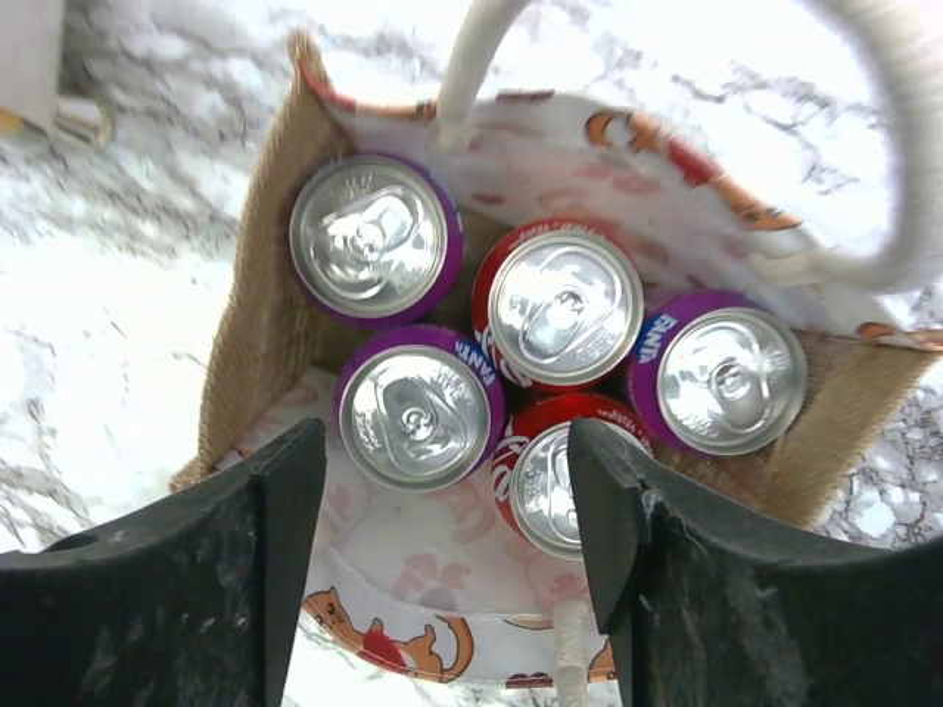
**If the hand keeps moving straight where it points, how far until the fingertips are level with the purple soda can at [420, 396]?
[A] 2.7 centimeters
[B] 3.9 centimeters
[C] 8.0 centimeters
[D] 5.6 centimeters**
B

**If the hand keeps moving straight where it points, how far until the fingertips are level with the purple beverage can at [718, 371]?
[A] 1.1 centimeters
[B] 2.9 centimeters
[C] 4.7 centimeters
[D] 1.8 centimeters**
C

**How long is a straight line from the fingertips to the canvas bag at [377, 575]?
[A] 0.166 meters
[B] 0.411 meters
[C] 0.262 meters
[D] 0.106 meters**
D

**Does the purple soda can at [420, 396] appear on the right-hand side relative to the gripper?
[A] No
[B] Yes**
A

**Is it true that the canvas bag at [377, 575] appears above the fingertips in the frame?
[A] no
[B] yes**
A

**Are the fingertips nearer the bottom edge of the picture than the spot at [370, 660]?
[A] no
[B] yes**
A

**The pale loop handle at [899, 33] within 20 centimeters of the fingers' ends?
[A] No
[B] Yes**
B

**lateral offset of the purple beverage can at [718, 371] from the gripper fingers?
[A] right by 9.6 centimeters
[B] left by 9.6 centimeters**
A

